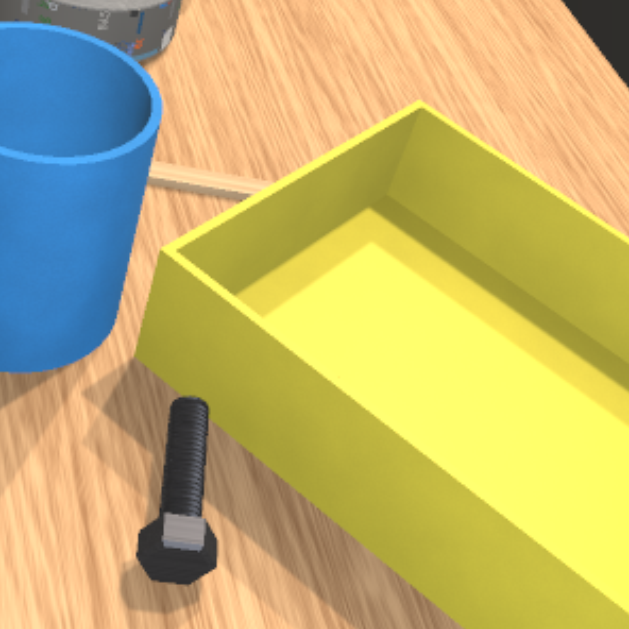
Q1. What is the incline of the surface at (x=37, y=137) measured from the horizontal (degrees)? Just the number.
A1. 90

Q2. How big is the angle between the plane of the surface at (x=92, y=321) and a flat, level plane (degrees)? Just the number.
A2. 90

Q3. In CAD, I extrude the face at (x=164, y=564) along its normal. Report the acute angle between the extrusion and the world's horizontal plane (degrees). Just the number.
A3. 0

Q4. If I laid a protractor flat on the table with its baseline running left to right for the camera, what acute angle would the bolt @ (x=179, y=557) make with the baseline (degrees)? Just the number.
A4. 89

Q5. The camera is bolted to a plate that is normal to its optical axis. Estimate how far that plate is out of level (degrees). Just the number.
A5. 48

